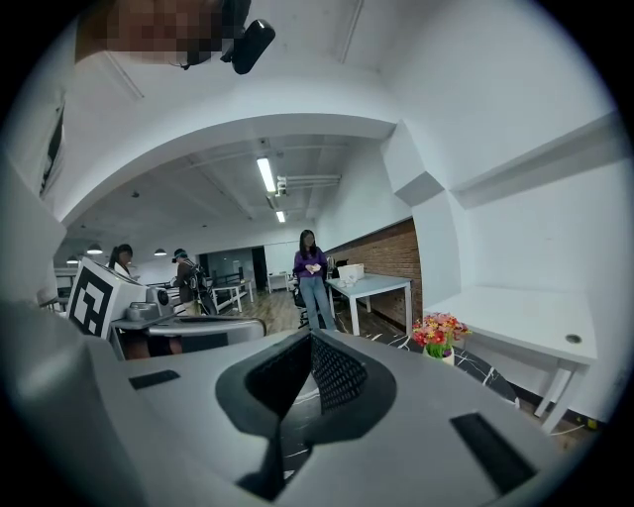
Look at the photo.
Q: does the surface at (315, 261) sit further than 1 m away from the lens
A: yep
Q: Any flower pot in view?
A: yep
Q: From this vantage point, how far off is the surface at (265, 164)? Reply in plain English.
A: The surface at (265, 164) has a depth from the camera of 2.23 m.
